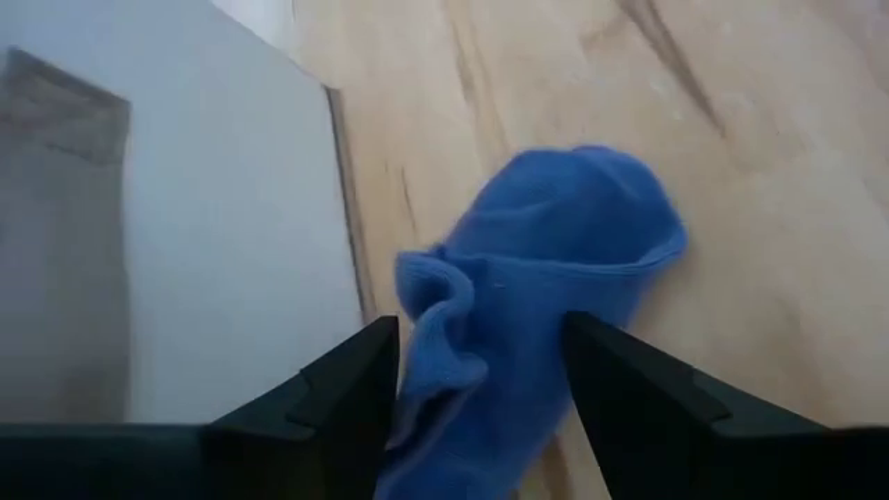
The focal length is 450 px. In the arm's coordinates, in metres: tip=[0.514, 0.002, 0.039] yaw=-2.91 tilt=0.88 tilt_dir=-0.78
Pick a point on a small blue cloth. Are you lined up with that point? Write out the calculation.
Small blue cloth: pixel (557, 278)
Where the gripper would land, going straight down: (489, 333)
Offset right in the image ≈ 0.018 m
Offset up in the image ≈ 0.011 m
Image right, in the arm's axes = (cos(yaw), sin(yaw)) = (cos(-2.91), sin(-2.91)) = (-0.973, -0.230)
Image up, in the arm's axes = (-sin(yaw), cos(yaw)) = (0.230, -0.973)
Move = offset right × image right + offset up × image up = 0.018 × (-0.973, -0.230) + 0.011 × (0.230, -0.973) = (-0.015, -0.015) m
New position = tip + move = (0.514, 0.002) + (-0.015, -0.015) = (0.499, -0.013) m
Length of the move = √((-0.015)² + (-0.015)²) = 0.021 m
Lined up (within 0.02 m)? 0.021 ≥ 0.02, so no
